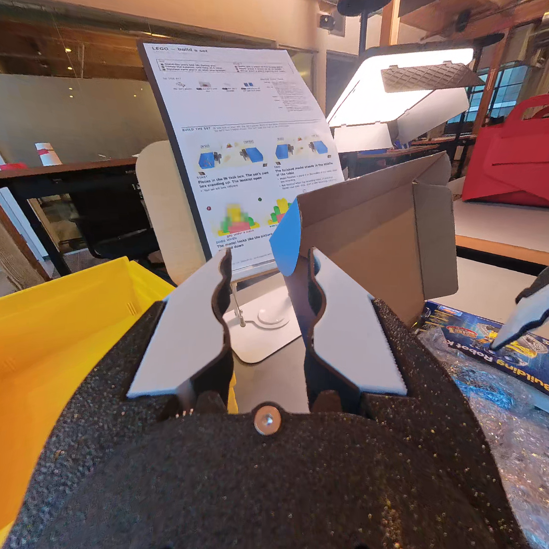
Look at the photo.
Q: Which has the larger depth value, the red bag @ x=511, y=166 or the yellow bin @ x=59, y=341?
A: the red bag
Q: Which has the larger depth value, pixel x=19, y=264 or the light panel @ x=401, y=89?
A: pixel x=19, y=264
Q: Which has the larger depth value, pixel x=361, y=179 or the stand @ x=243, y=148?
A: the stand @ x=243, y=148
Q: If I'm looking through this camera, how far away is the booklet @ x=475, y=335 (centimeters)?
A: 34.2 cm
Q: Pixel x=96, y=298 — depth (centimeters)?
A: 37.3 cm
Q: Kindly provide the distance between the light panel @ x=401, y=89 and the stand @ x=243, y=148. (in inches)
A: 11.4 in
